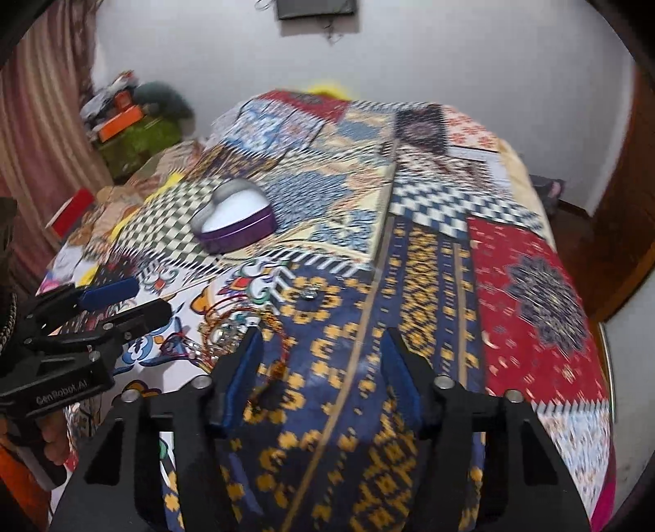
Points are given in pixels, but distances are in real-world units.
The distance from the point at [450, 316] to the point at [482, 398] is 10.6 cm.
Of the point at [450, 316] and the point at [482, 398], the one with the larger depth is the point at [450, 316].
The scene depth at the point at [250, 103] is 53.7 cm.
From the lens, the point at [252, 265] is about 20.4 cm away.
Comparing the point at [227, 468] and the point at [502, 144], the more distant object is the point at [502, 144].
The scene depth at the point at [416, 417] is 6.2 cm.
From the point at [502, 144] to the point at [252, 265] it is 65.0 cm.
